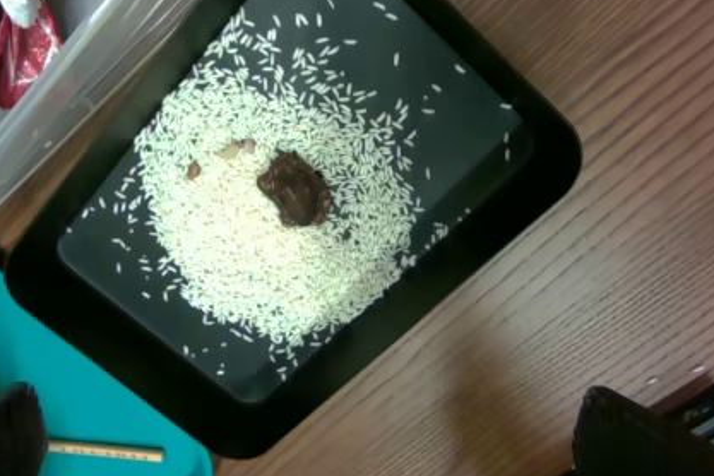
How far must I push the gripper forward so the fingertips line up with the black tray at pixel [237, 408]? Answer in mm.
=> The along-axis distance from the fingertips to the black tray at pixel [237, 408] works out to 207 millimeters.
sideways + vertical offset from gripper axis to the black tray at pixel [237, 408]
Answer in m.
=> The sideways and vertical offset from the gripper's axis to the black tray at pixel [237, 408] is 0.047 meters to the left and 0.199 meters down.
